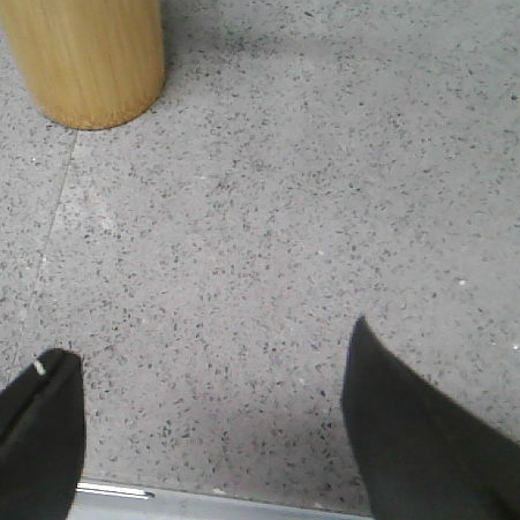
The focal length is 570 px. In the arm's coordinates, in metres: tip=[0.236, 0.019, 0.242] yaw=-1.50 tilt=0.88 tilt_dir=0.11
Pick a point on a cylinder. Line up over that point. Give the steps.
Cylinder: at (70, 36)
Where the gripper would land: (230, 470)
Error right in the image ≈ -0.064 m
Error up in the image ≈ 0.176 m
Image right, in the arm's axes = (cos(yaw), sin(yaw)) = (cos(-1.50), sin(-1.50)) = (0.071, -0.997)
Image up, in the arm's axes = (-sin(yaw), cos(yaw)) = (0.997, 0.071)
Move = error right · image right + error up · image up = -0.064 · (0.071, -0.997) + 0.176 · (0.997, 0.071) = (0.171, 0.076) m
Goal = tip + move = (0.236, 0.019) + (0.171, 0.076) = (0.407, 0.095) m
Length of the move = √(0.171² + 0.076²) = 0.187 m
Lined up to begin with (within 0.02 m)? 0.187 ≥ 0.02, so no
